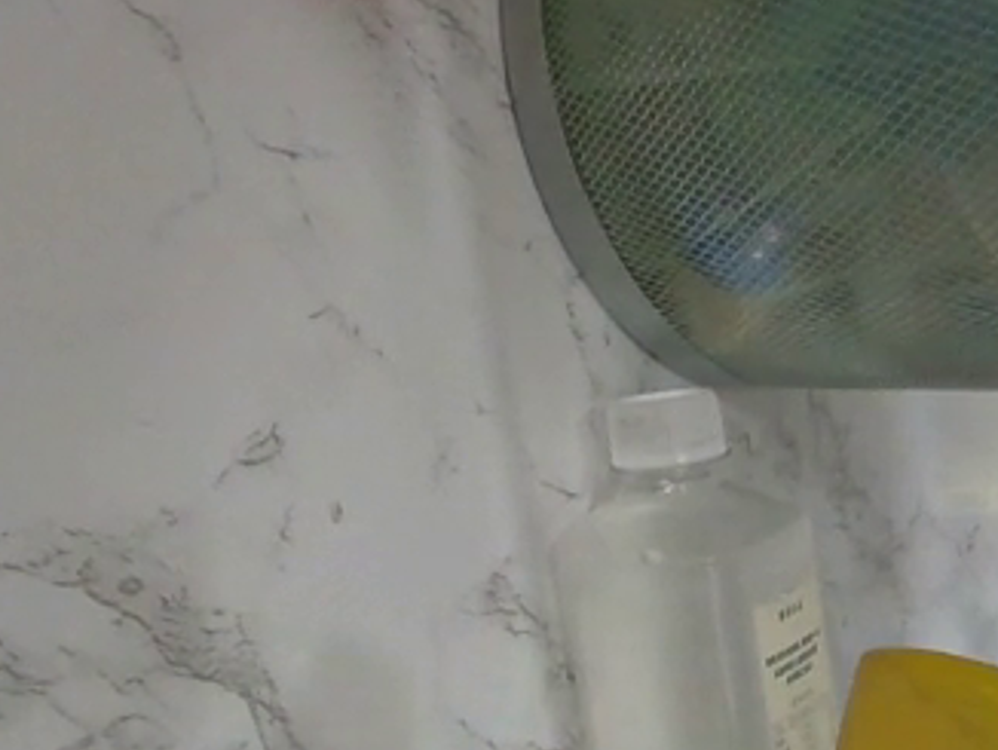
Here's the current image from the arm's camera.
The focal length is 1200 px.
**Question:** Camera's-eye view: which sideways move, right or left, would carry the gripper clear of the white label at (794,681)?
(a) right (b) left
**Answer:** b

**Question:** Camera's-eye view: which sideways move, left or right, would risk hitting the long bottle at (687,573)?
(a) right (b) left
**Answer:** a

